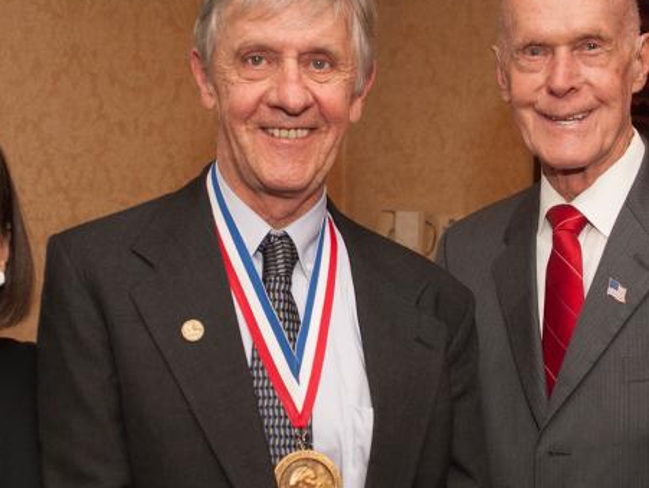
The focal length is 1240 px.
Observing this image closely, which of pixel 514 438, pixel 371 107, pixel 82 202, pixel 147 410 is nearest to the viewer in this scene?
pixel 147 410

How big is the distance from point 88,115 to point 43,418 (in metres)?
2.69

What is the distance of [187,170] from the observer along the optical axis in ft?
15.2

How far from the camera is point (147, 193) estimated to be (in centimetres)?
449

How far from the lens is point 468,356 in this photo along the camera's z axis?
1925mm

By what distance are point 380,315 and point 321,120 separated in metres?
0.30

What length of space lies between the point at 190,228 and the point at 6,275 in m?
0.30

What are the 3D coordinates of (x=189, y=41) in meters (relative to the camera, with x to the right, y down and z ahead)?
(-0.50, -0.75, 4.59)

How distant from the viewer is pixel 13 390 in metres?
1.80

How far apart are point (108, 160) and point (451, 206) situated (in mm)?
1447

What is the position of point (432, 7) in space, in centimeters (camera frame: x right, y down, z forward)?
(43, -95, 505)

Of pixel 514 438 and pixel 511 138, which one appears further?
pixel 511 138

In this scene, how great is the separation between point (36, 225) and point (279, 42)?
2515 mm

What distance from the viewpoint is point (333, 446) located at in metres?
1.74

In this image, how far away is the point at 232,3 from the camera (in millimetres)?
1780

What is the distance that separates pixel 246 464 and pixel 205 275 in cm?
28

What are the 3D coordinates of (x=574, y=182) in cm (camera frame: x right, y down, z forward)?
(41, -10, 207)

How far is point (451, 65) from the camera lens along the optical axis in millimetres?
4984

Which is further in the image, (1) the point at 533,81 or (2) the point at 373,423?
(1) the point at 533,81

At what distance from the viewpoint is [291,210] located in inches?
73.0

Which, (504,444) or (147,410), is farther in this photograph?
(504,444)

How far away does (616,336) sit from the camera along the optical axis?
6.23ft

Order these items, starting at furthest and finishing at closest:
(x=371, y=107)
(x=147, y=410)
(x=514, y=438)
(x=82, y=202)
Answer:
(x=371, y=107) > (x=82, y=202) > (x=514, y=438) > (x=147, y=410)
